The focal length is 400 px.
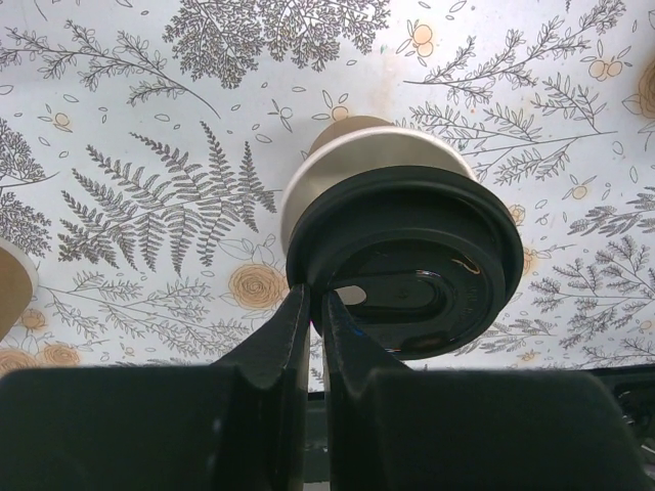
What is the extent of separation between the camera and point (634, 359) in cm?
34.3

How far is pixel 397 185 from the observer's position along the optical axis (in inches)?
5.03

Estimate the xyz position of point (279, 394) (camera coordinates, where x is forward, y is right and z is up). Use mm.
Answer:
(67, -7, -24)

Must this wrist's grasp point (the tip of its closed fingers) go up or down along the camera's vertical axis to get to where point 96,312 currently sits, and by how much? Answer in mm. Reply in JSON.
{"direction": "down", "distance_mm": 30}

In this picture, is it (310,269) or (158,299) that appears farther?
(158,299)

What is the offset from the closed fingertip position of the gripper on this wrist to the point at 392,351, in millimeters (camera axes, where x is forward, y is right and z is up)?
(18, 32, -25)

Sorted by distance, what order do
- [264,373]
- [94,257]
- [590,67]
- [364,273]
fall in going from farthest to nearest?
[94,257]
[590,67]
[364,273]
[264,373]

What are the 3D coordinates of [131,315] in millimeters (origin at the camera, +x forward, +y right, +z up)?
(303, -143, -50)

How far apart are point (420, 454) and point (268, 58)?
228 mm

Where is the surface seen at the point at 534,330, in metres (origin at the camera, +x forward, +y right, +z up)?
(0.323, 0.174, -0.066)

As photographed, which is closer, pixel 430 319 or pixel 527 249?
pixel 430 319

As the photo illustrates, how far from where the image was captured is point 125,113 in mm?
232

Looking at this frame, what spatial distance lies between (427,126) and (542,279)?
0.500 ft

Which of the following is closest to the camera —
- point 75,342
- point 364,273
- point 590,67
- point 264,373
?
point 264,373

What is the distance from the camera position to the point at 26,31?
0.211 meters

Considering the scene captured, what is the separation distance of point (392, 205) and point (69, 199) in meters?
0.225

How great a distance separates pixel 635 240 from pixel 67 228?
397 millimetres

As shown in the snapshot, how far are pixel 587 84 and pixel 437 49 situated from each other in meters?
0.094

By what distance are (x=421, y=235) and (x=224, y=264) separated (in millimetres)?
187

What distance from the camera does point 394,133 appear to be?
0.493 feet

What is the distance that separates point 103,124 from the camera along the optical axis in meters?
0.235

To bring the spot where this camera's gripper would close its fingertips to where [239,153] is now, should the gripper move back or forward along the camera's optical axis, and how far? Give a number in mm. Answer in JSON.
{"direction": "forward", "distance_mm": 97}

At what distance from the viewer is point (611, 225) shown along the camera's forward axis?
0.915 feet

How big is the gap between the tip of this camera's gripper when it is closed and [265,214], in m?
0.129

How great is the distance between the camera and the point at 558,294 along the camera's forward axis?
1.004 feet

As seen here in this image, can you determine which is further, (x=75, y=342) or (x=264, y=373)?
(x=75, y=342)

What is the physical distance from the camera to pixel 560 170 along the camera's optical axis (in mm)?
258
